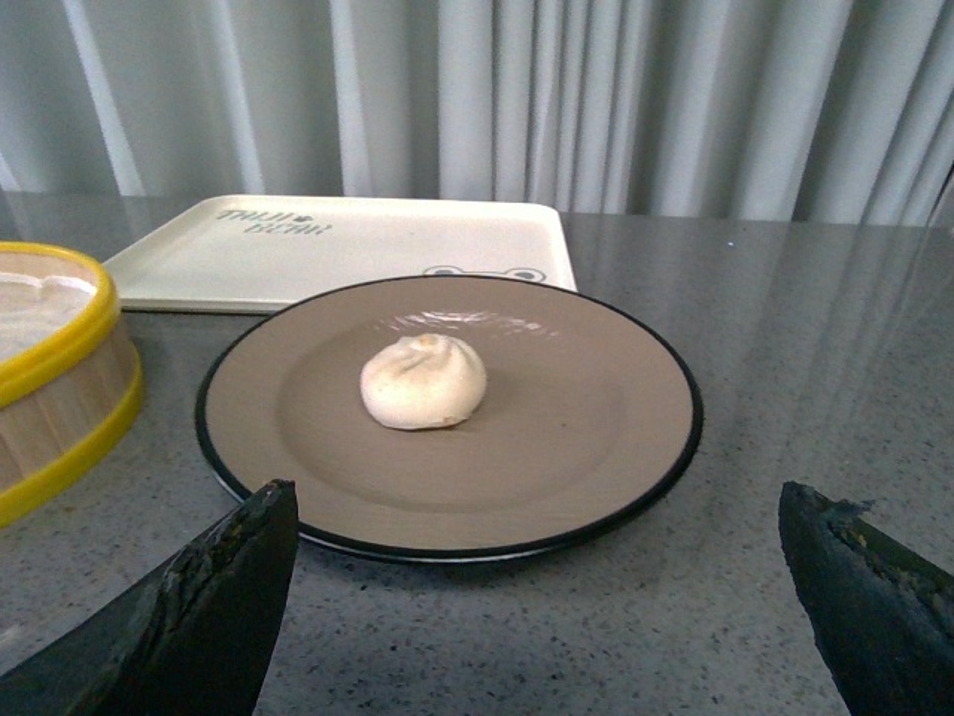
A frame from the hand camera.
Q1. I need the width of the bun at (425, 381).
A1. Approx. 2.3 inches

